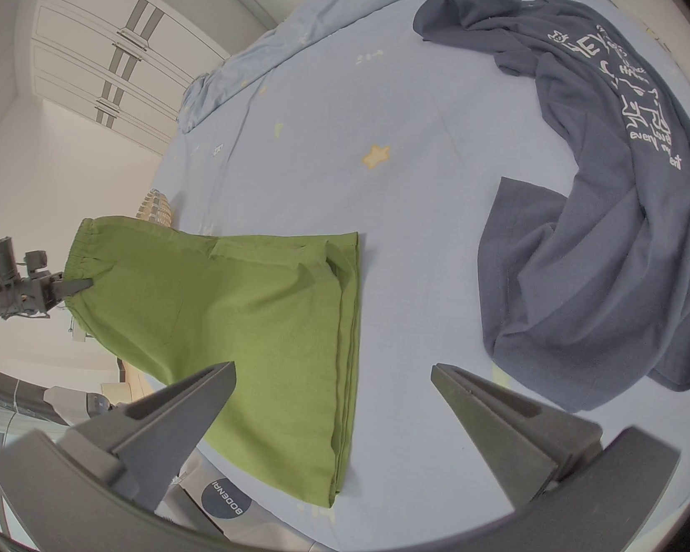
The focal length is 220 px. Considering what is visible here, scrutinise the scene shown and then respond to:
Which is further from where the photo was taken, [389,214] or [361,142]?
[361,142]

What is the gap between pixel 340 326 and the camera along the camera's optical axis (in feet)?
0.638

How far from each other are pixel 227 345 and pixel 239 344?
25 mm

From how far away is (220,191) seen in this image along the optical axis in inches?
14.25

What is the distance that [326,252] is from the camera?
0.187 metres

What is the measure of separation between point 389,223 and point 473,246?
7.5 cm

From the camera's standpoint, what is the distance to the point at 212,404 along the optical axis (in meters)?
0.068

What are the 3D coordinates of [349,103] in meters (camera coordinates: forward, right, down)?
(0.250, 0.011, -0.243)

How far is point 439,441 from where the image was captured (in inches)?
5.38

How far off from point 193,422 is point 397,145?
26.4cm

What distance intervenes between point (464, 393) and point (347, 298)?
0.135m

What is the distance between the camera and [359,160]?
223 mm

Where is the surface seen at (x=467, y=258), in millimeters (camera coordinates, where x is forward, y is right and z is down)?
(157, 96, -12)

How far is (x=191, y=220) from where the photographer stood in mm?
404

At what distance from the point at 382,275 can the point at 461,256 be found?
0.067m

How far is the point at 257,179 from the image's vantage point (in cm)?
30.8

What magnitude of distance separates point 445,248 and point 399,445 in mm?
166

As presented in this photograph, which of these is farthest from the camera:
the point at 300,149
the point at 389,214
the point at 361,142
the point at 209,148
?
the point at 209,148

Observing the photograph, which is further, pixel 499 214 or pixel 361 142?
pixel 361 142

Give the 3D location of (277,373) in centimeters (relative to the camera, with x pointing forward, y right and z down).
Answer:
(21.3, -7.1, 10.5)

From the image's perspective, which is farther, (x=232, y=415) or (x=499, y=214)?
(x=232, y=415)

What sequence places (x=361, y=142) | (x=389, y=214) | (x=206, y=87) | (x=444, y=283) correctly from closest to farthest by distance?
(x=444, y=283)
(x=389, y=214)
(x=361, y=142)
(x=206, y=87)

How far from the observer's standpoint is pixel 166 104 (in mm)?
961
